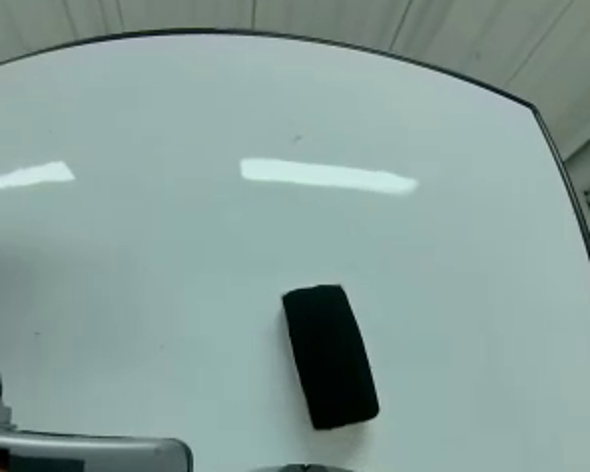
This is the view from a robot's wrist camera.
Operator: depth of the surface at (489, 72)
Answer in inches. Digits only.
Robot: 54.1
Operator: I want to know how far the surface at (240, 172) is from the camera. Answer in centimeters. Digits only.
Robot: 32.4
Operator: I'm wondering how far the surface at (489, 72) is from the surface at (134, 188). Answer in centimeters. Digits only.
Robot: 175.3
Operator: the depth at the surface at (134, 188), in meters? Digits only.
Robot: 0.306
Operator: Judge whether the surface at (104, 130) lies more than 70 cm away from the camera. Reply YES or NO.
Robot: NO
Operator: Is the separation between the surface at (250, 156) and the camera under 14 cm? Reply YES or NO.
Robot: NO
